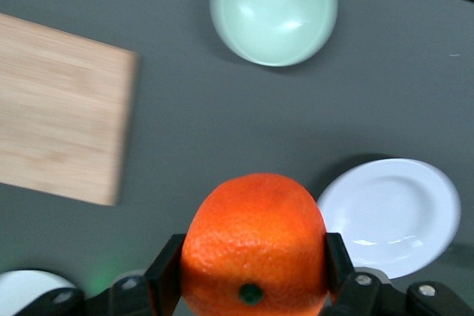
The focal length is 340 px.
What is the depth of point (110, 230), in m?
0.54
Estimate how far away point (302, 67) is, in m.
0.46
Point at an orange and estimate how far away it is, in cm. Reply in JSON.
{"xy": [253, 268], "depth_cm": 12.5}
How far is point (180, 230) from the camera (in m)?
0.54
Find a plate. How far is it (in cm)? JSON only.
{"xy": [393, 209], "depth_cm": 52.9}
